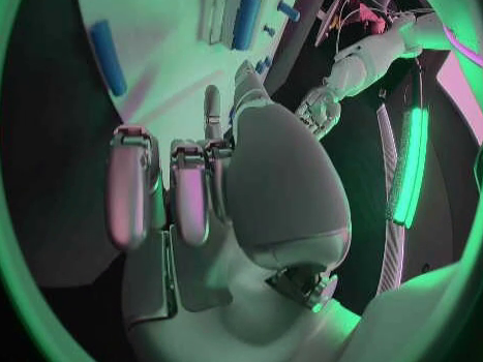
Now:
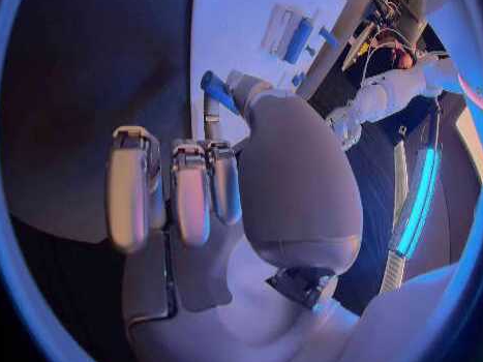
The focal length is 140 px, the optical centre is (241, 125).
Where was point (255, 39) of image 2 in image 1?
[187, 33]
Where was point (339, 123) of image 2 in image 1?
[316, 105]
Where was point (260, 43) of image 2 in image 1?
[195, 36]
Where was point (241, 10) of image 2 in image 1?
[153, 3]
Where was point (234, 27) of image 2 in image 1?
[149, 27]
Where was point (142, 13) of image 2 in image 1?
[37, 58]
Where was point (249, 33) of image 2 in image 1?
[175, 28]
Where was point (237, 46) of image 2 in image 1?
[162, 47]
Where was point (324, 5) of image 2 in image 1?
out of view
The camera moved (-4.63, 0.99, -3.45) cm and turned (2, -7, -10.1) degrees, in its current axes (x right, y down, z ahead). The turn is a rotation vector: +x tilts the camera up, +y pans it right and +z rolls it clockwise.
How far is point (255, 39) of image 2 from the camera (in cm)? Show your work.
In image 1: (187, 33)
Lens distortion: too large to triangulate
Depth ~ 17.3 cm
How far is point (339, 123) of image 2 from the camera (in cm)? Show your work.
In image 1: (316, 105)
Lens distortion: too large to triangulate
Depth ~ 34.1 cm
